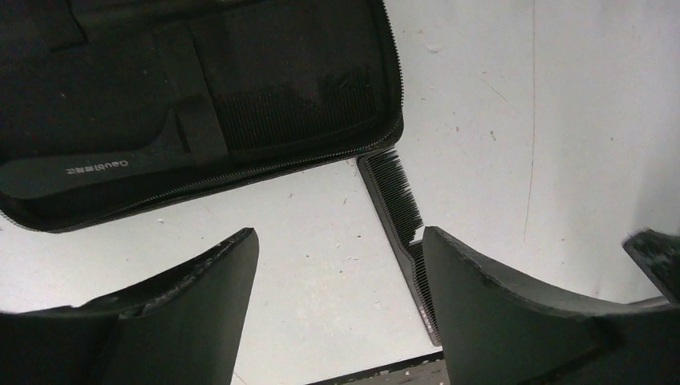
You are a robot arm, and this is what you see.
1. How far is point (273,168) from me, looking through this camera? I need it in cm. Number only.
19.4
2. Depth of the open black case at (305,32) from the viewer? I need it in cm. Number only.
18.0
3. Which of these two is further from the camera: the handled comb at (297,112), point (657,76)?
point (657,76)
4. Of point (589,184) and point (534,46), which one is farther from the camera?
point (589,184)
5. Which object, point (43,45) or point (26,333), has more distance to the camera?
point (43,45)
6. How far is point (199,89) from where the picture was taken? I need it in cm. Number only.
18.0
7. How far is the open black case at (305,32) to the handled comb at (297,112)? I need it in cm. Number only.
4.2
